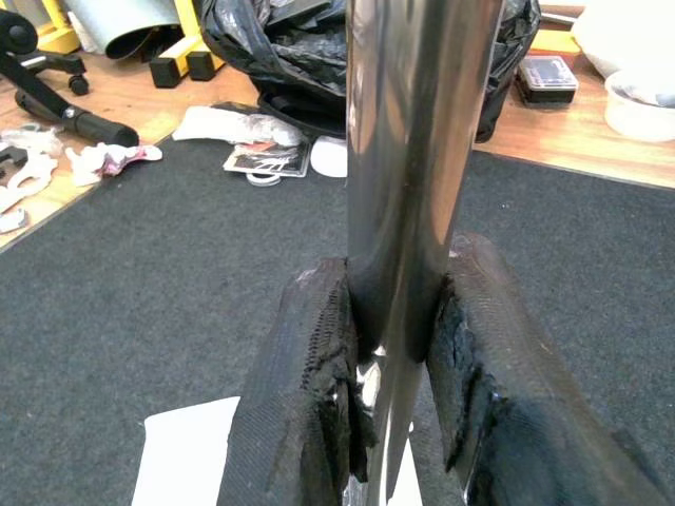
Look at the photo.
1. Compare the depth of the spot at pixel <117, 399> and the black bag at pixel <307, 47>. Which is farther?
black bag at pixel <307, 47>
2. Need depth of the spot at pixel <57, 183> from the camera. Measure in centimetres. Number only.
70.2
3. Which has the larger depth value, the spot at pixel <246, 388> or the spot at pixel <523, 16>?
spot at pixel <523, 16>
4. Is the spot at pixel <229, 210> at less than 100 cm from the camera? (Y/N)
Y.
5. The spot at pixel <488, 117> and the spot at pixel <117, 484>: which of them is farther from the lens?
spot at pixel <488, 117>
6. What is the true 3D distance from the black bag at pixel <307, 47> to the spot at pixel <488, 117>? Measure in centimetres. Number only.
29.3
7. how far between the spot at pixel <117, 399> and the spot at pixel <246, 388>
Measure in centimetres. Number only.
42.2
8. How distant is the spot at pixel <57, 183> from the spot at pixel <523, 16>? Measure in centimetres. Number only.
73.9
